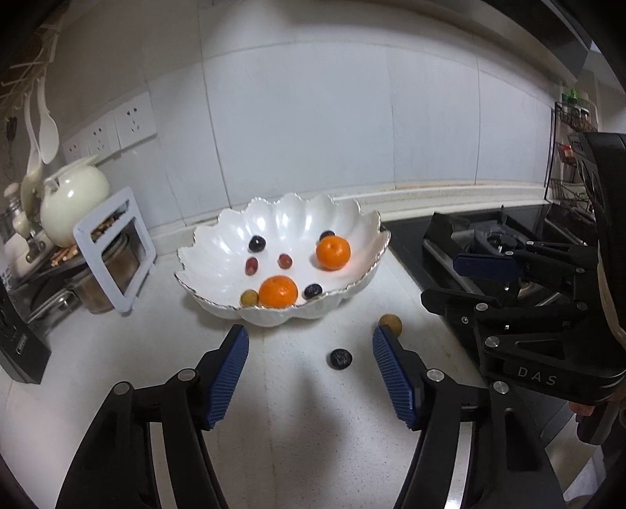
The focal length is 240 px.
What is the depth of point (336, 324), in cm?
26.9
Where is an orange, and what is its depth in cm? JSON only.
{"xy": [279, 290], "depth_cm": 26.4}
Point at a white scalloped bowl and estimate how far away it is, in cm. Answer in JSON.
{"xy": [292, 223], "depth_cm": 42.6}
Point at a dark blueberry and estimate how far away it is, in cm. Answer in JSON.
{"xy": [340, 358], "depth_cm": 21.8}
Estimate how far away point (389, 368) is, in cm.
9.2
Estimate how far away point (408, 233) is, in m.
0.402
